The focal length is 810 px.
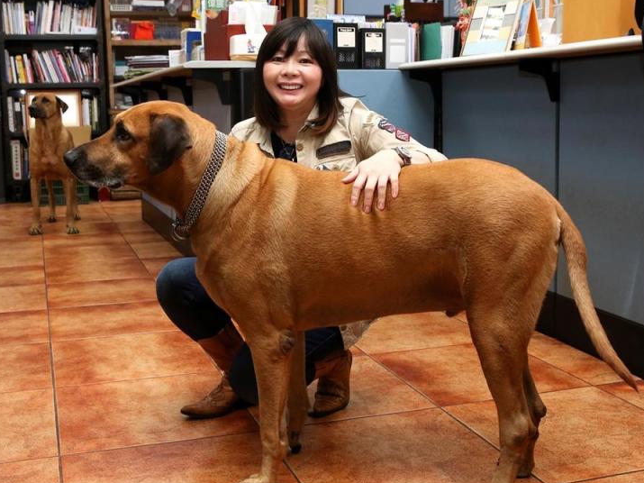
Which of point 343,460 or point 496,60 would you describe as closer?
point 343,460

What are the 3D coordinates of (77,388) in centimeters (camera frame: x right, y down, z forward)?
(-83, 50, 277)

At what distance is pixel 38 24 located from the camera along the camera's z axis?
806 cm

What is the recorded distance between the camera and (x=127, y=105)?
819 cm

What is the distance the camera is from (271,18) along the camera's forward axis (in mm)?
4062

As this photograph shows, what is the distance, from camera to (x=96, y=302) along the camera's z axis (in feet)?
13.1

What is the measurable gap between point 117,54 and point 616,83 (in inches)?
259

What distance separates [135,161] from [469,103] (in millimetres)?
2251

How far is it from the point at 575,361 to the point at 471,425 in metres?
0.77

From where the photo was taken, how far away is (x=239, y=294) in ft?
6.14

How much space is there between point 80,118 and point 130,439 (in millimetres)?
6450

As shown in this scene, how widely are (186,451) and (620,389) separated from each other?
4.65 ft

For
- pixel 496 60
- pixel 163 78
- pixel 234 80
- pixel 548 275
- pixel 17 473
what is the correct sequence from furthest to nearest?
pixel 163 78 → pixel 234 80 → pixel 496 60 → pixel 17 473 → pixel 548 275

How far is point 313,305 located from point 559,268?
5.31ft

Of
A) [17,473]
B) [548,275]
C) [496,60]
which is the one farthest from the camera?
[496,60]

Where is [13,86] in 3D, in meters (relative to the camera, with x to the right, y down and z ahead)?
(-3.03, -1.52, 7.99)

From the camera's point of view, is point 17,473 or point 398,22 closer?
point 17,473

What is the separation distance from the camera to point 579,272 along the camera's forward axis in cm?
177

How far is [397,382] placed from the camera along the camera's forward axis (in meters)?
2.79

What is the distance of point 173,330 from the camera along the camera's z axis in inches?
137

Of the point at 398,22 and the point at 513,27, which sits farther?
the point at 398,22

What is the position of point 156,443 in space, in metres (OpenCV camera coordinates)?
(-0.47, 0.57, 2.31)

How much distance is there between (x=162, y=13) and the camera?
8.24 m
